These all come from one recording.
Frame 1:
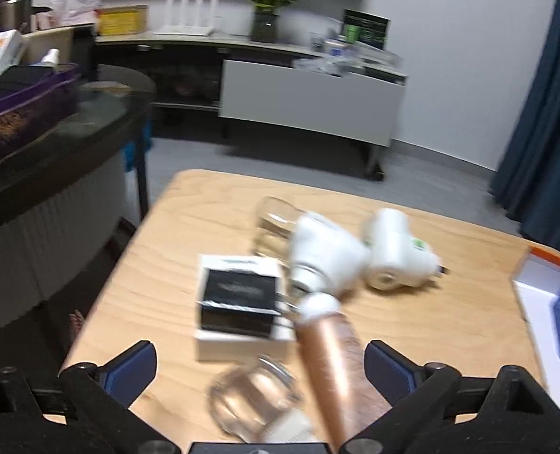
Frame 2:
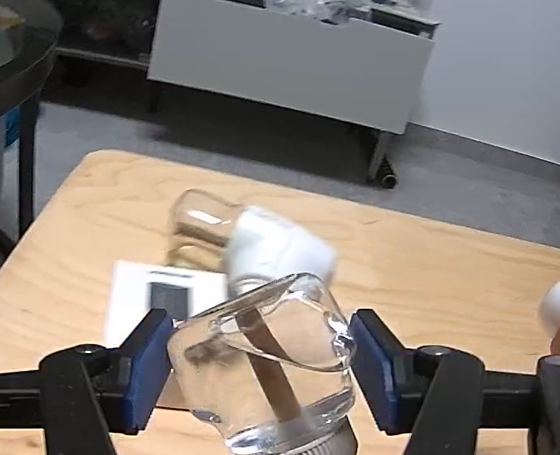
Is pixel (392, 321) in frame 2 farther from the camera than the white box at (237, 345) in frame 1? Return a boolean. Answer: True
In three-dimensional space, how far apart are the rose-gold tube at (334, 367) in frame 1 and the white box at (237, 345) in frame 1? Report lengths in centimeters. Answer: 6.0 centimeters
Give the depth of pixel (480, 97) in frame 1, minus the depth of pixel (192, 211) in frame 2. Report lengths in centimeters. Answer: 114.7 centimeters
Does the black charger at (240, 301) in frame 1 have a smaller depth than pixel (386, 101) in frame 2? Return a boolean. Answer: True
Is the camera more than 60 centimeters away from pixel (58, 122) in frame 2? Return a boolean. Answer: True
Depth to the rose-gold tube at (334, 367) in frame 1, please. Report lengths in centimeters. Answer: 19.6 centimeters
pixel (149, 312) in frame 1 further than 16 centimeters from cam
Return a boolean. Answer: True
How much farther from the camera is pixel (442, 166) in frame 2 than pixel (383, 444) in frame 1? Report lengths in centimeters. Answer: 163.9 centimeters
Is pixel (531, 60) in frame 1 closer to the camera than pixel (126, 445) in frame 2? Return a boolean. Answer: False
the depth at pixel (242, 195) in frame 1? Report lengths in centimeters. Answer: 38.4 centimeters
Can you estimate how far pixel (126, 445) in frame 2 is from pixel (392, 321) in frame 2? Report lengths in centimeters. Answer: 18.7 centimeters
